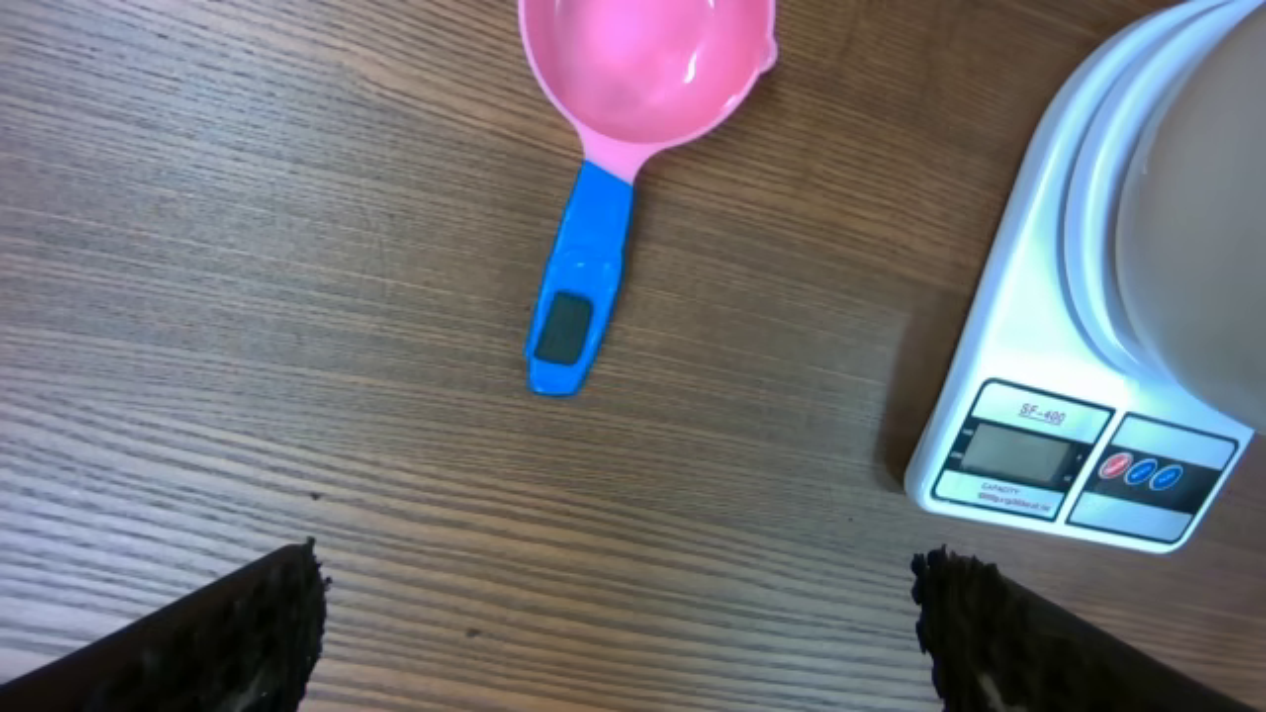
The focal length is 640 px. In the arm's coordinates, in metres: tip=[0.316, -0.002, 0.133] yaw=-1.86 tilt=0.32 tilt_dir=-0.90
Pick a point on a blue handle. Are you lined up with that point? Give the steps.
Blue handle: at (586, 260)
Where the gripper would land: (560, 378)
Offset right in the image ≈ 0.007 m
Offset up in the image ≈ 0.042 m
Image right, in the arm's axes = (cos(yaw), sin(yaw)) = (cos(-1.86), sin(-1.86)) = (-0.285, -0.958)
Image up, in the arm's axes = (-sin(yaw), cos(yaw)) = (0.958, -0.285)
Move = offset right × image right + offset up × image up = 0.007 × (-0.285, -0.958) + 0.042 × (0.958, -0.285) = (0.038, -0.019) m
Goal = tip + move = (0.316, -0.002) + (0.038, -0.019) = (0.354, -0.021) m
Distance to move = √(0.038² + (-0.019)²) = 0.042 m
Lined up (within 0.02 m)? 0.042 ≥ 0.02, so no
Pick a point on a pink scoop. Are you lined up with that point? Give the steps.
Pink scoop: at (647, 66)
Where the gripper would land: (560, 378)
Offset right in the image ≈ 0.030 m
Offset up in the image ≈ 0.106 m
Image right, in the arm's axes = (cos(yaw), sin(yaw)) = (cos(-1.86), sin(-1.86)) = (-0.285, -0.958)
Image up, in the arm's axes = (-sin(yaw), cos(yaw)) = (0.958, -0.285)
Move = offset right × image right + offset up × image up = 0.030 × (-0.285, -0.958) + 0.106 × (0.958, -0.285) = (0.093, -0.059) m
Goal = tip + move = (0.316, -0.002) + (0.093, -0.059) = (0.409, -0.061) m
Distance to move = √(0.093² + (-0.059)²) = 0.110 m
Lined up (within 0.02 m)? 0.110 ≥ 0.02, so no
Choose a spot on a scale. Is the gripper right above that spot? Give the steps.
Scale: at (1075, 447)
Where the gripper would land: (560, 378)
Offset right in the image ≈ 0.213 m
Offset up in the image ≈ -0.036 m
Image right, in the arm's axes = (cos(yaw), sin(yaw)) = (cos(-1.86), sin(-1.86)) = (-0.285, -0.958)
Image up, in the arm's axes = (-sin(yaw), cos(yaw)) = (0.958, -0.285)
Move = offset right × image right + offset up × image up = 0.213 × (-0.285, -0.958) + (-0.036) × (0.958, -0.285) = (-0.095, -0.194) m
Goal = tip + move = (0.316, -0.002) + (-0.095, -0.194) = (0.221, -0.196) m
Distance to move = √((-0.095)² + (-0.194)²) = 0.216 m
Lined up (within 0.02 m)? 0.216 ≥ 0.02, so no
